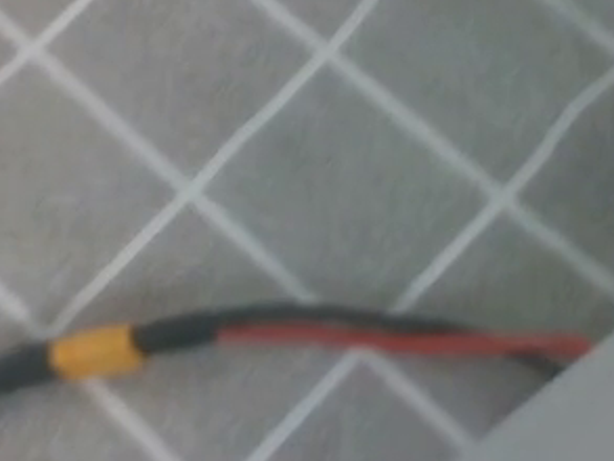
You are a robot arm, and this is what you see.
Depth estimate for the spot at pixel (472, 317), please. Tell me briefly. The camera is separated from the spot at pixel (472, 317) by 239 mm.
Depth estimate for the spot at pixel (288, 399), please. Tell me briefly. The camera is separated from the spot at pixel (288, 399) by 242 mm.
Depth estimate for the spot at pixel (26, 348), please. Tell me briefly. The camera is separated from the spot at pixel (26, 348) by 255 mm.
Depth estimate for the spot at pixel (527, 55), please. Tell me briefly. The camera is separated from the spot at pixel (527, 55) by 256 mm.
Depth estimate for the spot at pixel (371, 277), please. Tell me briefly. The camera is separated from the spot at pixel (371, 277) by 247 mm.
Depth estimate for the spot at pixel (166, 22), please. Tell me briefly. The camera is separated from the spot at pixel (166, 22) by 278 mm.
